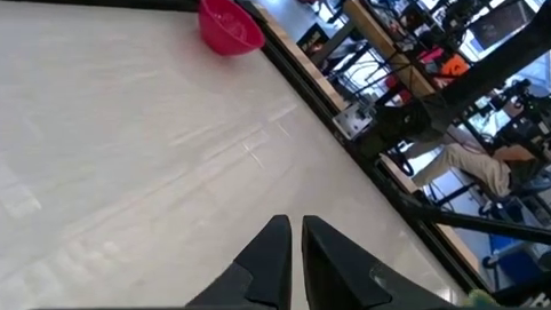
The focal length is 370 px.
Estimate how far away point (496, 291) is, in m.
0.695
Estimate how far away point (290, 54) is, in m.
0.781
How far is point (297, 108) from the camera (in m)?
0.704
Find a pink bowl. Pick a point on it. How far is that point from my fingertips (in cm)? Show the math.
Where the fingertips would meet: at (296, 235), depth ~ 11.0 cm
Pink bowl: at (231, 34), depth ~ 55.9 cm
Ahead = object depth - fingertip depth = 55.9 - 11.0 = 44.9 cm
Right of the fingertips ~ -5.6 cm
Down from the fingertips ~ -22.4 cm
Total distance = sqrt(ahead**2 + right**2 + down**2) = sqrt(44.9**2 + (-5.6)**2 + (-22.4)**2) = 50.5 cm
